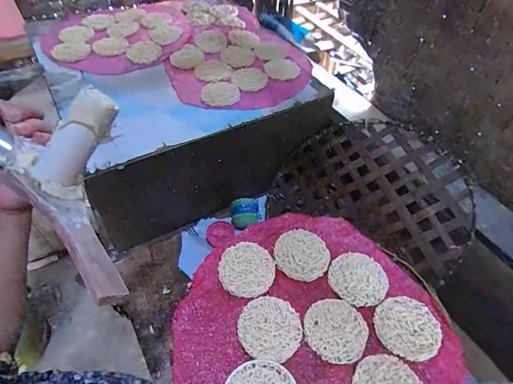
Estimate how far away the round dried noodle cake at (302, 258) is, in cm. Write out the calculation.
Edges: (273, 255), (330, 255)
True size ≈ 8.3 cm
Size in the image = 330 − 273 = 57 px
Focal length ≈ 340 px
Depth = focal length × true size ÷ size in the image = 340 × 8.3 ÷ 57 = 49.5 cm
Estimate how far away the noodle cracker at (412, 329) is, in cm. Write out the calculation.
Edges: (375, 330), (441, 330)
True size ≈ 8.6 cm
Size in the image = 441 − 375 = 66 px
Depth = focal length × true size ÷ size in the image = 340 × 8.6 ÷ 66 = 44.3 cm
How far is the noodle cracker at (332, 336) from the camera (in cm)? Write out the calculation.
Edges: (303, 332), (369, 332)
True size ≈ 8.3 cm
Size in the image = 369 − 303 = 66 px
Depth = focal length × true size ÷ size in the image = 340 × 8.3 ÷ 66 = 42.8 cm
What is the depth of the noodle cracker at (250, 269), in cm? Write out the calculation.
Edges: (217, 269), (275, 269)
True size ≈ 8.2 cm
Size in the image = 275 − 217 = 58 px
Depth = focal length × true size ÷ size in the image = 340 × 8.2 ÷ 58 = 48.1 cm
